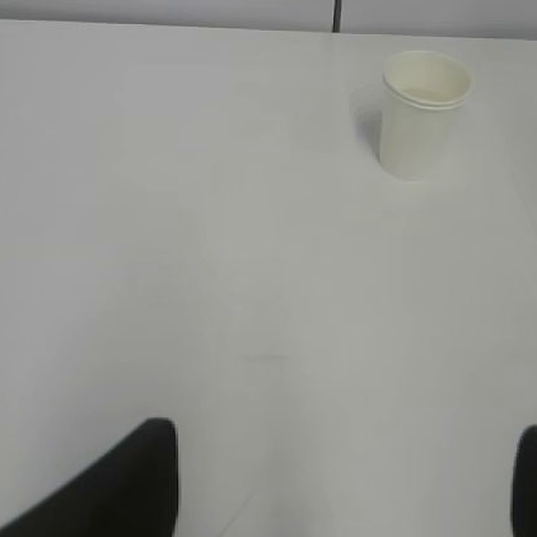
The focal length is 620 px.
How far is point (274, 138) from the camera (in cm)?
55.6
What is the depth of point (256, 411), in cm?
38.5
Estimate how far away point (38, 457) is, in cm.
35.5
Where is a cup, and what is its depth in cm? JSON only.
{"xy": [426, 83], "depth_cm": 52.3}
